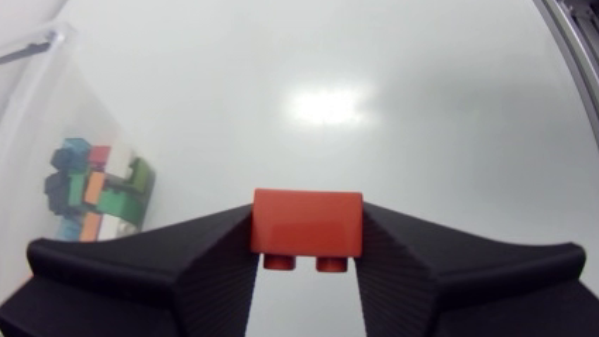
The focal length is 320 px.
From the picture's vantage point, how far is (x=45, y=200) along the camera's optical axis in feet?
0.48

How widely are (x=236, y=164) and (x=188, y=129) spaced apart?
70mm

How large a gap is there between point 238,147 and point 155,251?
0.24m

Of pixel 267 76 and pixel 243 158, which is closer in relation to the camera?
pixel 243 158

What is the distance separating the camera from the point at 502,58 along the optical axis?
0.965 ft

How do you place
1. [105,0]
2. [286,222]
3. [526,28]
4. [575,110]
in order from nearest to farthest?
[286,222]
[575,110]
[526,28]
[105,0]

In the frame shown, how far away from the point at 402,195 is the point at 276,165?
0.367ft

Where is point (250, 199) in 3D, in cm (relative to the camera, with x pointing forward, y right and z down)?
(27.5, -4.3, 2.7)

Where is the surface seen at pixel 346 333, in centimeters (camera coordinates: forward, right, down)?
(22.3, 3.5, 12.9)

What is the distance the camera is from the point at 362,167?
0.893ft

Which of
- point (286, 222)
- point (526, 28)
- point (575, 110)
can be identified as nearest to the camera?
point (286, 222)

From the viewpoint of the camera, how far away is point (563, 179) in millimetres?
235

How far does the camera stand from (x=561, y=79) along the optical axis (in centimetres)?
27.3

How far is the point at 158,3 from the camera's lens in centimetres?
41.1

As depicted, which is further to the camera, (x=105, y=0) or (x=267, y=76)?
(x=105, y=0)

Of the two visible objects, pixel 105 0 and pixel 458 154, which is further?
pixel 105 0

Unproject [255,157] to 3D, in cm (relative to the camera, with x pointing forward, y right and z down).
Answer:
(28.9, -4.0, -1.0)

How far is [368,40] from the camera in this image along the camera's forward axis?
1.068 ft

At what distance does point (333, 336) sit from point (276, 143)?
17.5 cm

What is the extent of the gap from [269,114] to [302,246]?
0.748 feet

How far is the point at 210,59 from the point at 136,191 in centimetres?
17.5

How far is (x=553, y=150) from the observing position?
0.812 ft

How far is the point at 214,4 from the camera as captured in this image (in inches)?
15.14
